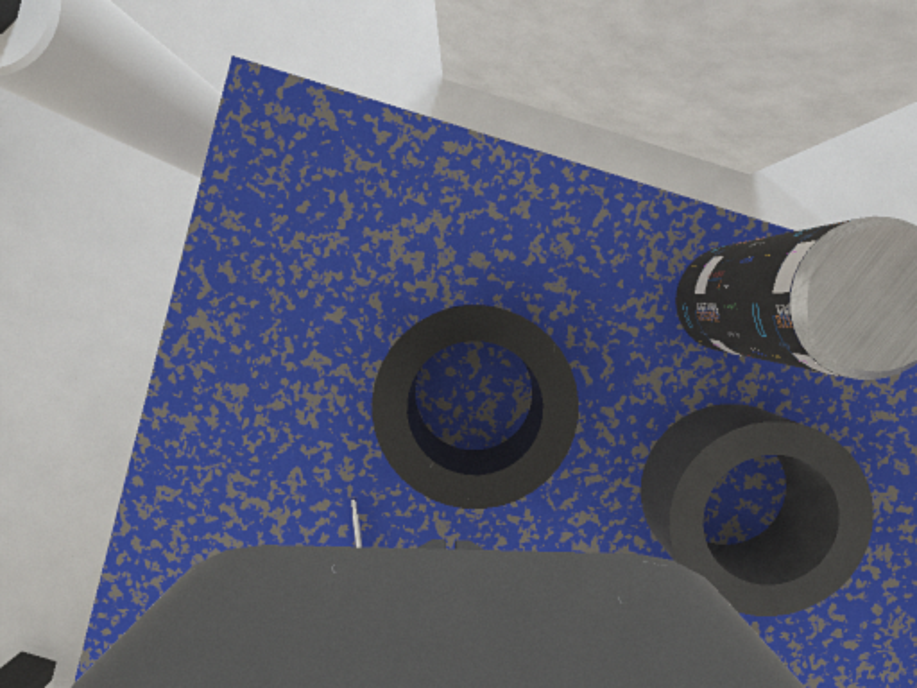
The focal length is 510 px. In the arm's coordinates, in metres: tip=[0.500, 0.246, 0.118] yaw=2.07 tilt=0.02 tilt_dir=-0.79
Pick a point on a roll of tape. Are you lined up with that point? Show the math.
Roll of tape: at (486, 466)
Going straight down, the gripper lands at: (460, 395)
Error right in the picture ≈ 0.018 m
Error up in the picture ≈ -0.035 m
Picture right, in the arm's axes = (cos(yaw), sin(yaw)) = (cos(2.07), sin(2.07)) = (-0.479, 0.878)
Picture up, in the arm's axes = (-sin(yaw), cos(yaw)) = (-0.878, -0.479)
Move = error right × picture right + error up × picture up = 0.018 × (-0.479, 0.878) + (-0.035) × (-0.878, -0.479) = (0.022, 0.033) m
New position = tip + move = (0.500, 0.246) + (0.022, 0.033) = (0.522, 0.279) m
Distance to move = √(0.022² + 0.033²) = 0.040 m
Lined up (within 0.02 m)? 0.040 ≥ 0.02, so no
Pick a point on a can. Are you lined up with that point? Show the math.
Can: at (810, 298)
Going straight down, the gripper lands at: (460, 395)
Error right in the picture ≈ 0.139 m
Error up in the picture ≈ 0.068 m
Picture right, in the arm's axes = (cos(yaw), sin(yaw)) = (cos(2.07), sin(2.07)) = (-0.479, 0.878)
Picture up, in the arm's axes = (-sin(yaw), cos(yaw)) = (-0.878, -0.479)
Move = error right × picture right + error up × picture up = 0.139 × (-0.479, 0.878) + 0.068 × (-0.878, -0.479) = (-0.126, 0.089) m
New position = tip + move = (0.500, 0.246) + (-0.126, 0.089) = (0.374, 0.335) m
Distance to move = √((-0.126)² + 0.089²) = 0.154 m
Lined up (within 0.02 m)? 0.154 ≥ 0.02, so no
